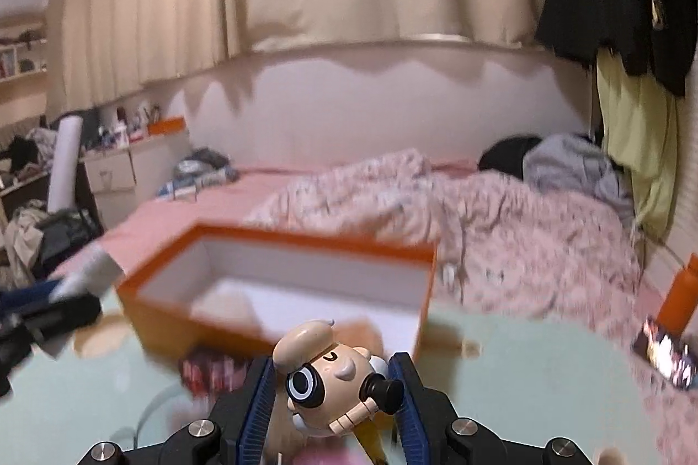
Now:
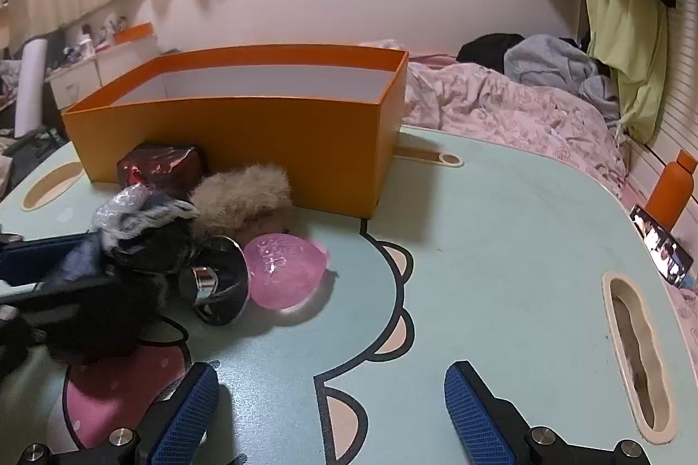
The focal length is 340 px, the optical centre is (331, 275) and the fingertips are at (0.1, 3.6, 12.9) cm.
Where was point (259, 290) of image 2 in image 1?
out of view
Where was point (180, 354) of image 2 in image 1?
out of view
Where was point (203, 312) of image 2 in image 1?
out of view
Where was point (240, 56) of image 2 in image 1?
[280, 238]
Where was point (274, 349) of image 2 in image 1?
out of view
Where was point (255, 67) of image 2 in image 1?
[295, 250]
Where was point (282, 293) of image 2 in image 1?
out of view
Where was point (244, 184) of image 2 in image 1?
[296, 424]
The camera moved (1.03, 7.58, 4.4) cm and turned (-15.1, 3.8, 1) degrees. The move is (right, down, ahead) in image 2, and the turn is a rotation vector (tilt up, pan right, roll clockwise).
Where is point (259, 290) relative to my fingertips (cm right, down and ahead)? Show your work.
Match in image 1: out of view, so can't triangulate
Depth by eye: about 13.8 cm
Right of the camera = (x - centre x) * depth / focal length = (259 - 331) * 13.8 / 340 = -2.9 cm
Down from the camera = (y - centre y) * depth / focal length = (290 - 275) * 13.8 / 340 = 0.6 cm
Offset = (right, down, depth) - fingertips = (-2.9, 0.6, 13.8) - (0.1, 3.6, 12.9) = (-3.0, -3.0, 0.9) cm
Is that point where the fingertips would close? no
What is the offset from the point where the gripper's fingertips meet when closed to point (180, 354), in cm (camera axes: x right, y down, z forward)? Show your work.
Match in image 1: out of view, so can't triangulate
Depth by eye: about 12.8 cm
Right of the camera: about -6.3 cm
Down from the camera: about 3.3 cm
Offset = (right, down, depth) - fingertips = (-6.3, 3.3, 12.8) - (0.1, 3.6, 12.9) = (-6.4, -0.3, -0.1) cm
Is that point where the fingertips would close? no
